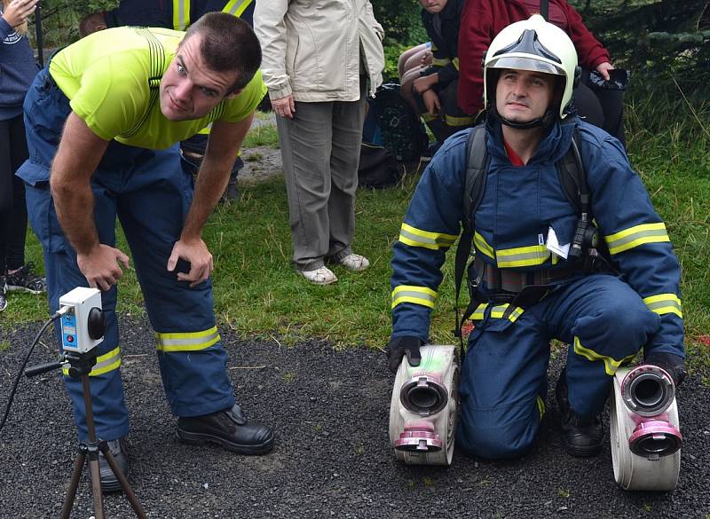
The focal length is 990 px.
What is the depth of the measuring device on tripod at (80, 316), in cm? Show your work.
Edge pixels: (78, 286), (82, 353)
Actual size ≈ 19.4 cm
Size in pixels = √((82 - 78)² + (353 - 286)²) = 67 px
Depth = focal length · actual size / size in pixels = 990 · 19.4 / 67 = 286.7 cm
